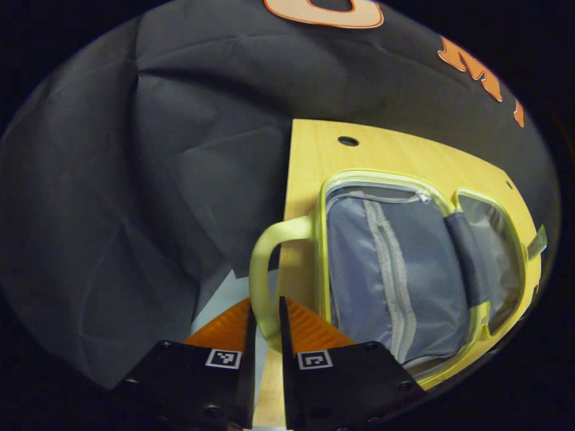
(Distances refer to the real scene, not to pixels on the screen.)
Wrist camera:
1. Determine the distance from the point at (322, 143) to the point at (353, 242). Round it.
28 cm
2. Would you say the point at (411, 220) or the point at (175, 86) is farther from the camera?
The point at (175, 86)
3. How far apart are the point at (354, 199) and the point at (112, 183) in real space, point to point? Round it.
55 cm
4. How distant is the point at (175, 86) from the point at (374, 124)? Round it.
61 cm
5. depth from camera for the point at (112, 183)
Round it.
33 cm
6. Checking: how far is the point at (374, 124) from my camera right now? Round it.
51 cm
